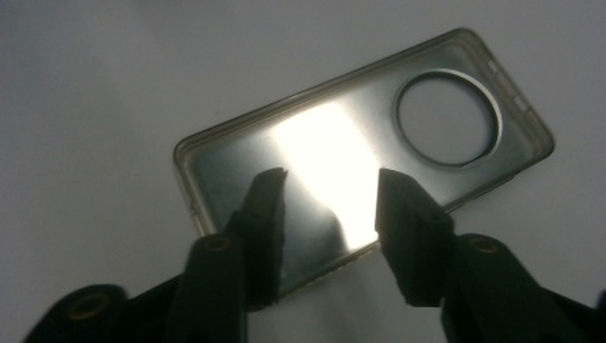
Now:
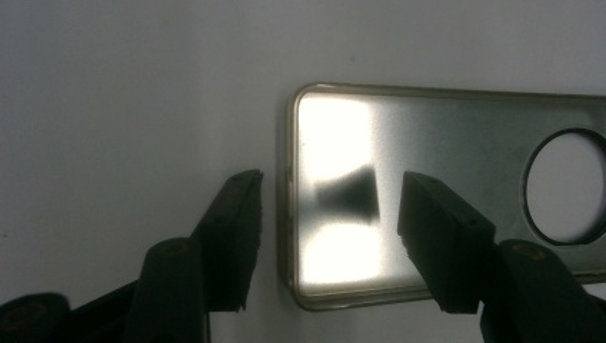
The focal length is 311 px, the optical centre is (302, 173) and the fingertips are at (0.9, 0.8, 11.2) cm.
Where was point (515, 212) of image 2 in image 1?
[408, 156]
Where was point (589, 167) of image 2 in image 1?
[456, 99]
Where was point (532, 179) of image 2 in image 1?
[408, 127]
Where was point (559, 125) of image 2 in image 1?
[403, 79]
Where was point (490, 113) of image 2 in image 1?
[342, 96]
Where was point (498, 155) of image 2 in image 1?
[369, 121]
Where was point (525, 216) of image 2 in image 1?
[419, 156]
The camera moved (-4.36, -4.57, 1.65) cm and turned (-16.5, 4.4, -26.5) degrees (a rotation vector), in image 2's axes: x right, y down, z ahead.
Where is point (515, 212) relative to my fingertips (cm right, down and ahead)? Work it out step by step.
Same point in image 1: (408, 156)
Lens distortion: small
Without the rotation = (408, 156) rotated by (16.5, -4.4, 26.5) degrees = (403, 113)
Parallax in x = 403 - 515 = -112 px
Pixels from centre = 403 - 302 = 101 px
Depth = (focal length × move right - pixels from centre × move ahead) / parallax = (311 × (-4.36) - 101 × 1.65) / (-112) = (-1355.96 - 166.65) / (-112) = -1522.61 / (-112) = 13.6 cm
Right of the camera = (x - centre x) × depth / focal length = (515 - 302) × 13.6 / 311 = 9.3 cm
Down from the camera = (y - centre y) × depth / focal length = (212 - 173) × 13.6 / 311 = 1.7 cm
Offset = (right, down, depth) - fingertips = (9.3, 1.7, 13.6) - (0.9, 0.8, 11.2) = (8.4, 0.9, 2.4) cm
Between the fingers? no
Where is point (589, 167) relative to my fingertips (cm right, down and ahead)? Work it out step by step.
Same point in image 1: (456, 99)
Lens distortion: small
Without the rotation = (456, 99) rotated by (16.5, -4.4, 26.5) degrees = (477, 82)
Parallax in x = 477 - 589 = -112 px
Pixels from centre = 477 - 302 = 175 px
Depth = (focal length × move right - pixels from centre × move ahead) / parallax = (311 × (-4.36) - 175 × 1.65) / (-112) = (-1355.96 - 288.75) / (-112) = -1644.71 / (-112) = 14.7 cm
Right of the camera = (x - centre x) × depth / focal length = (589 - 302) × 14.7 / 311 = 13.6 cm
Down from the camera = (y - centre y) × depth / focal length = (167 - 173) × 14.7 / 311 = -0.3 cm
Offset = (right, down, depth) - fingertips = (13.6, -0.3, 14.7) - (0.9, 0.8, 11.2) = (12.7, -1.1, 3.5) cm
Between the fingers? no
